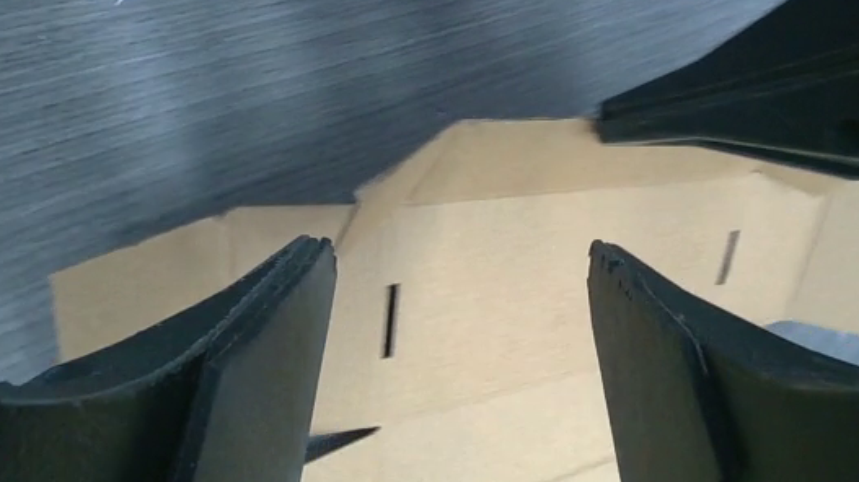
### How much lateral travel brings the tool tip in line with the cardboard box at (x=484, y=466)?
right: 0.8cm

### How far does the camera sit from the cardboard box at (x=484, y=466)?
about 26.7cm

